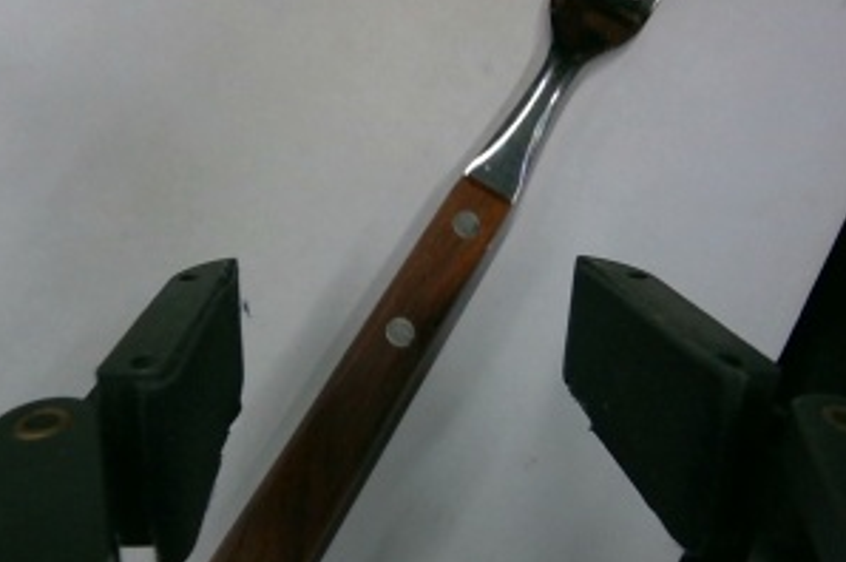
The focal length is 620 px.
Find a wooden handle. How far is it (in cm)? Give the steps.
Pixel: (279, 535)
Endpoints: (331, 379), (396, 419)
Span in the image = sqrt((396 - 331)^2 + (419 - 379)^2) = 76 px
True span: about 1.6 cm
Depth = focal length * true span / span in the image = 620 * 1.6 / 76 = 13.1 cm
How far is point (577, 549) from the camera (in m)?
0.13
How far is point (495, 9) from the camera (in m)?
0.15
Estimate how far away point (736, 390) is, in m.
0.06
